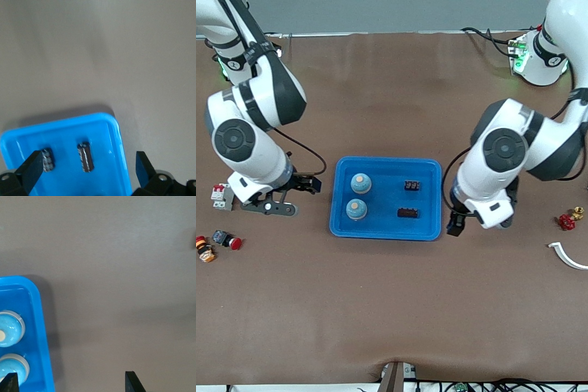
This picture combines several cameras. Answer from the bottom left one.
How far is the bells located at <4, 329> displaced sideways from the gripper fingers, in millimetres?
That's 119 mm left.
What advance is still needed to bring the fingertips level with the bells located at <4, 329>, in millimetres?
The bells located at <4, 329> is 138 mm ahead.
